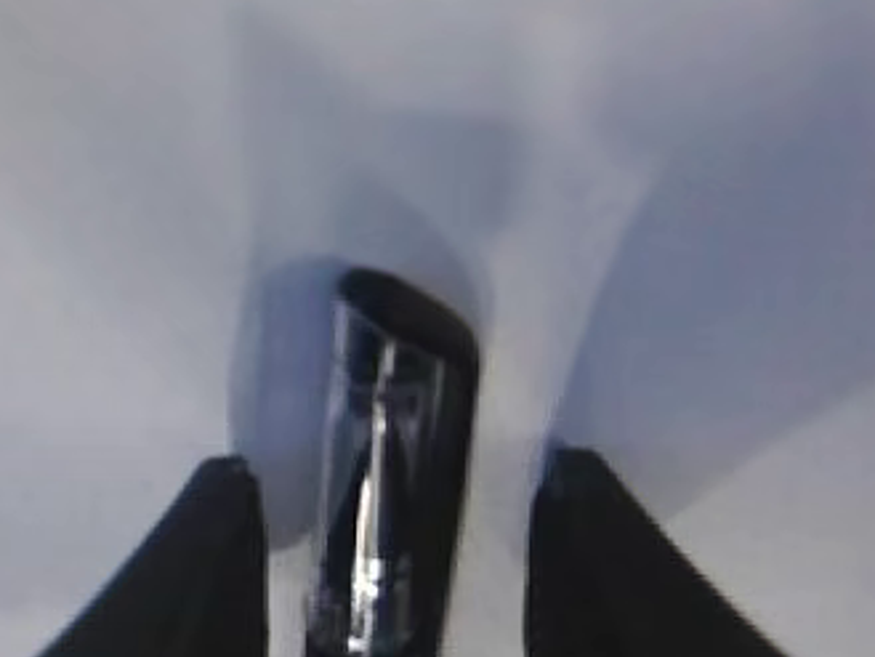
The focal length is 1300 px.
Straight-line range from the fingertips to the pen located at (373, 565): 7 mm.
